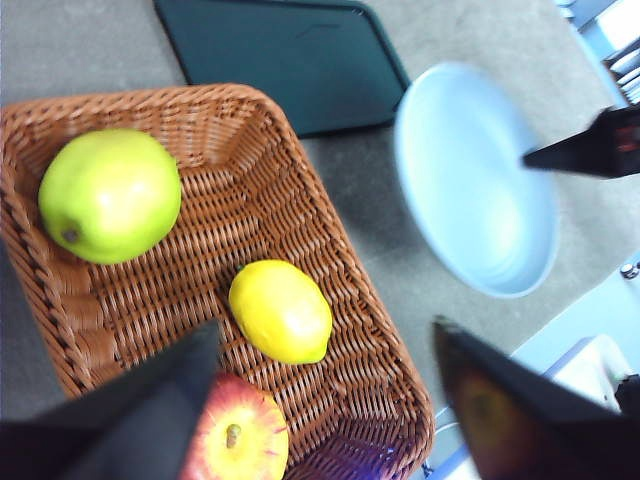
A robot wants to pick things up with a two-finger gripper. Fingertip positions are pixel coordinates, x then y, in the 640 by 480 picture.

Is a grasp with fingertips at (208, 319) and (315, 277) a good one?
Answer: Yes

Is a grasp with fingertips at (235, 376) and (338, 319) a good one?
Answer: Yes

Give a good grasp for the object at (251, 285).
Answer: [[248, 257], [317, 368]]

